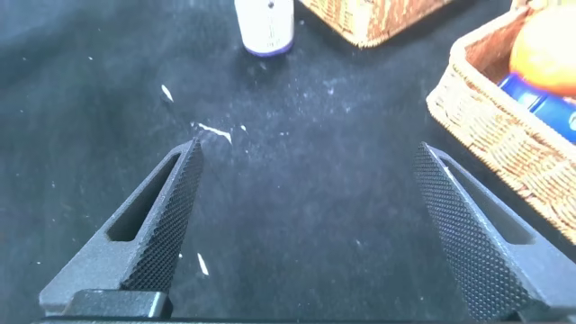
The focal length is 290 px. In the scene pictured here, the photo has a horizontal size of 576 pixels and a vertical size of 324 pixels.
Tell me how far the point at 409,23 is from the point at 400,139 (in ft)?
0.564

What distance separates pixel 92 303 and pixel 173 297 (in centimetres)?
20.5

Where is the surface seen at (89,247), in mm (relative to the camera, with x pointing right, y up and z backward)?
(-52, -22, -77)

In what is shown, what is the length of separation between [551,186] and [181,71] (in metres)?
0.391

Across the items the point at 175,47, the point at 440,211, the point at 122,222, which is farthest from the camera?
the point at 175,47

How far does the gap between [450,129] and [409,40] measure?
5.22 inches

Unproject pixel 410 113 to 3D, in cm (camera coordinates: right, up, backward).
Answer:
(13.1, 5.4, -30.5)

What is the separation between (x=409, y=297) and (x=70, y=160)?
364mm

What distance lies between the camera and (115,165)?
0.311 meters

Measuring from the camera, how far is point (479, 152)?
27.2cm

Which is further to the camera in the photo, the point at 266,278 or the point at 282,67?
the point at 282,67

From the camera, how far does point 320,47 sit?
0.363 metres

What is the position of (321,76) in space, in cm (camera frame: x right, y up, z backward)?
(4.2, 10.4, -34.2)

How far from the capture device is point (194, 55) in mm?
378

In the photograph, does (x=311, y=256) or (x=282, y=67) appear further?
(x=282, y=67)

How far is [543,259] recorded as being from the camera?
74 millimetres

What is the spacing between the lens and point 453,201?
0.101 m

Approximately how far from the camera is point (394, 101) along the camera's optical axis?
0.314m

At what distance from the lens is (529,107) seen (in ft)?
0.767

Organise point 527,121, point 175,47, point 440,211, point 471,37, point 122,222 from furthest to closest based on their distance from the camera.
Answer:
point 175,47 > point 471,37 > point 527,121 > point 440,211 > point 122,222

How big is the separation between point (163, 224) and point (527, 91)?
0.291 meters

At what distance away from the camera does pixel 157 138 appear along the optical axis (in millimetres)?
322

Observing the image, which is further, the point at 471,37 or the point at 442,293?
the point at 471,37
